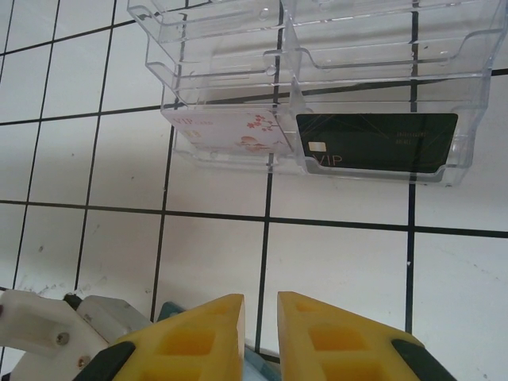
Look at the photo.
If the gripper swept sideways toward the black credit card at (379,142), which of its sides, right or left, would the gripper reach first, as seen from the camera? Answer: Left.
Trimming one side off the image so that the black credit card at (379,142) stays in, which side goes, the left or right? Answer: Left.
